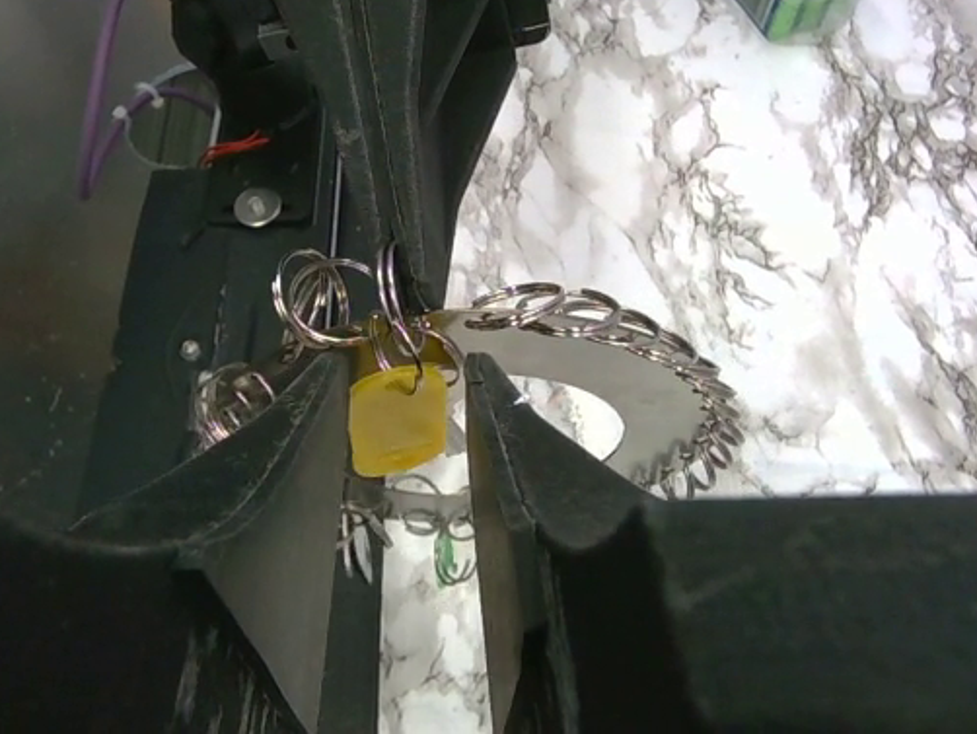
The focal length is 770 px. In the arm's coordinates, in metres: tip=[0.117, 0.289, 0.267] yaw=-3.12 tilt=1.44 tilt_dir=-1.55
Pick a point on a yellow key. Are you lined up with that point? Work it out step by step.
Yellow key: pixel (398, 427)
Where the gripper would land, going straight down: (409, 402)
Gap right in the picture ≈ -0.003 m
Gap up in the picture ≈ -0.002 m
Picture right, in the arm's axes = (cos(yaw), sin(yaw)) = (cos(-3.12), sin(-3.12)) = (-1.000, -0.022)
Picture up, in the arm's axes = (-sin(yaw), cos(yaw)) = (0.022, -1.000)
Move = gap right × picture right + gap up × picture up = -0.003 × (-1.000, -0.022) + (-0.002) × (0.022, -1.000) = (0.003, 0.002) m
New position = tip + move = (0.117, 0.289) + (0.003, 0.002) = (0.120, 0.291) m
Distance to move = √(0.003² + 0.002²) = 0.004 m
Lined up (within 0.02 m)? 0.004 < 0.02, so yes
